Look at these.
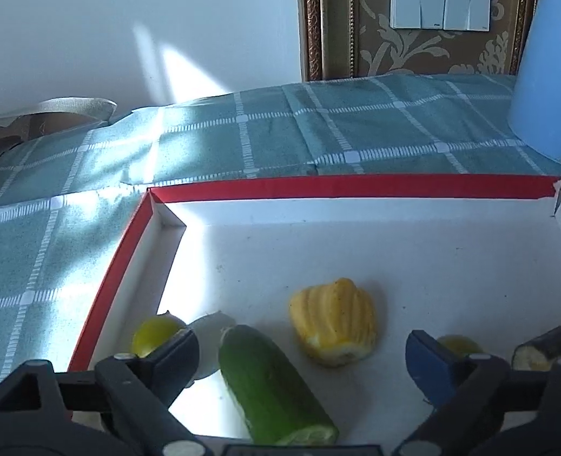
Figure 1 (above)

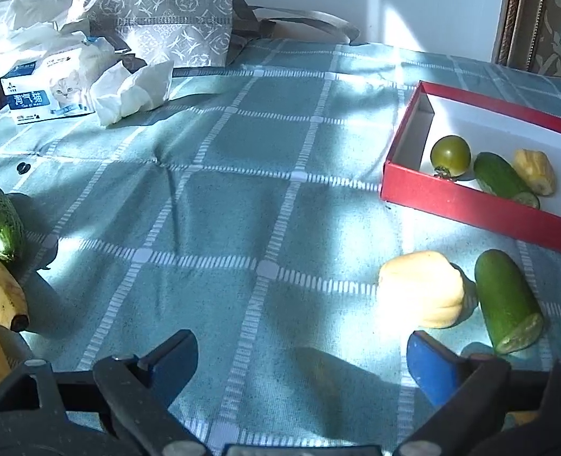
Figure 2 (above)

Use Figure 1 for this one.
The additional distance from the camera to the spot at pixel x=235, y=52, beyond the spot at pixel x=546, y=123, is 252mm.
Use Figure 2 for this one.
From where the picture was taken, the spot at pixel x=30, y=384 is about 80mm away.
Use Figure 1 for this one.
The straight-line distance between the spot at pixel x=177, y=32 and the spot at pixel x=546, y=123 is 517mm.
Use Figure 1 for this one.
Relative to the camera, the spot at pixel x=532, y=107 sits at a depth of 344mm.
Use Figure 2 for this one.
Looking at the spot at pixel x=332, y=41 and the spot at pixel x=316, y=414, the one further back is the spot at pixel x=332, y=41.
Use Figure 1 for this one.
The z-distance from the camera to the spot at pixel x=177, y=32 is 554mm.
